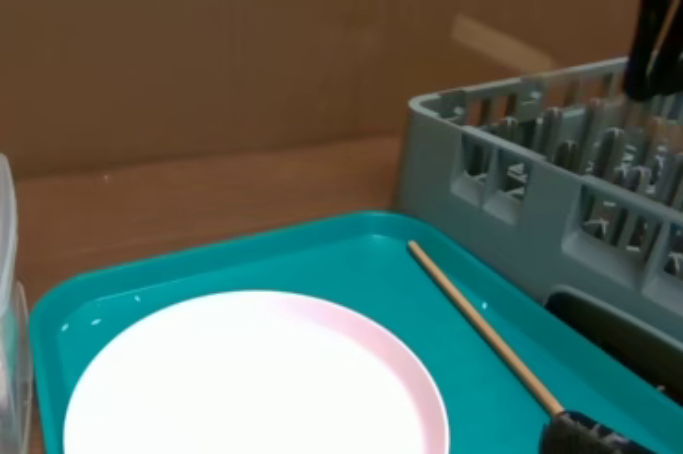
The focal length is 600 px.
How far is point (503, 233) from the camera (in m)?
0.410
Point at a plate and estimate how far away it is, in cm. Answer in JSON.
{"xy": [257, 436], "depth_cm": 30.2}
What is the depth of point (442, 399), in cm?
30.3
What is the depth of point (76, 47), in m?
0.543
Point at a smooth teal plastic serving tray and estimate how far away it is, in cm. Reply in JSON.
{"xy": [338, 259], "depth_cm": 45.2}
